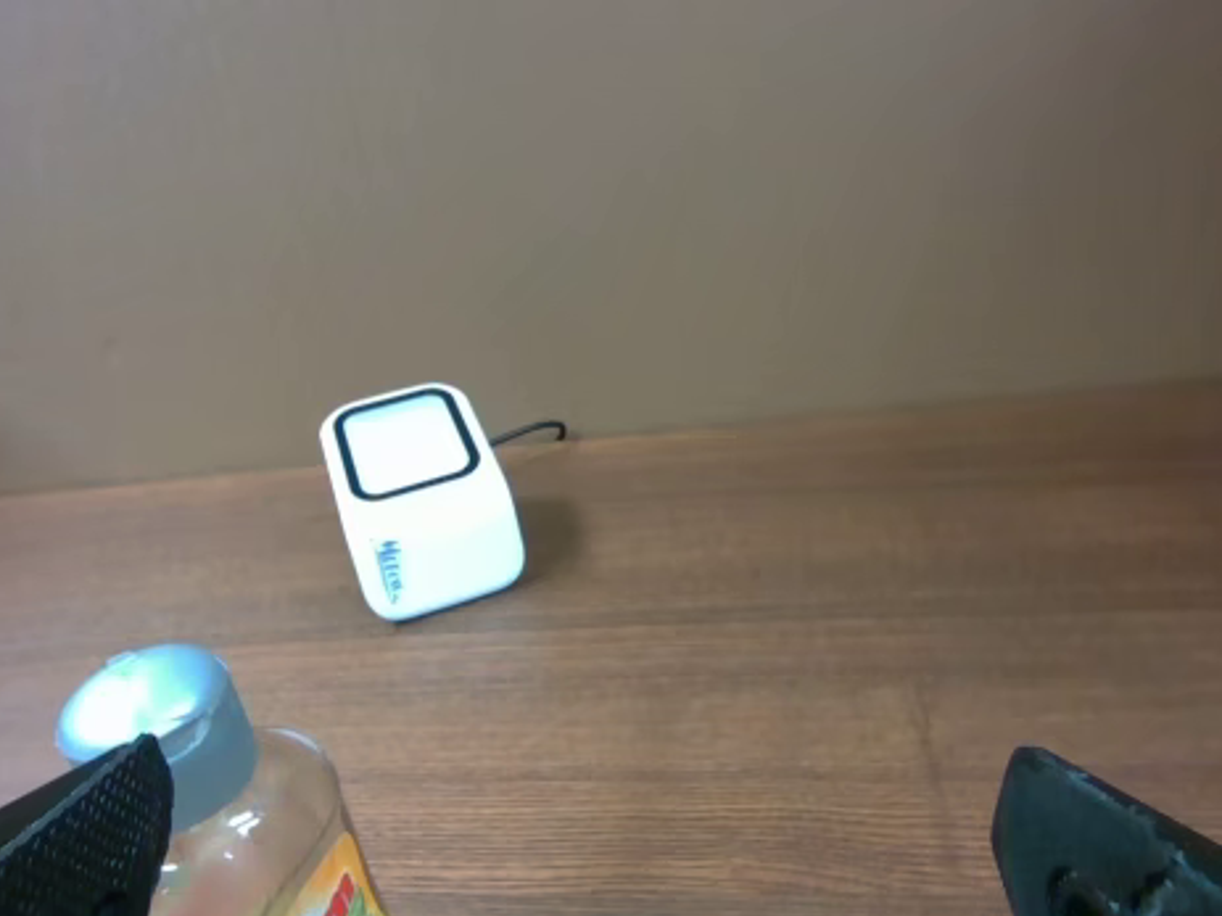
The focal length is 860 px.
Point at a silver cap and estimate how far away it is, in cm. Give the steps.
Location: (159, 690)
Endpoints: (91, 675), (249, 777)
Span in the image = sqrt((249 - 91)**2 + (777 - 675)**2) = 188 px
Actual span ~ 3.6 cm
Distance from the camera = focal length * actual span / span in the image = 860 * 3.6 / 188 = 16.5 cm
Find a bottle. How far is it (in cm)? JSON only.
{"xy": [265, 888], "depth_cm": 16.9}
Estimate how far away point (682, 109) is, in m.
0.524
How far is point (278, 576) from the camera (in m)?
0.526
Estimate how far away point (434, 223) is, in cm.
57.5
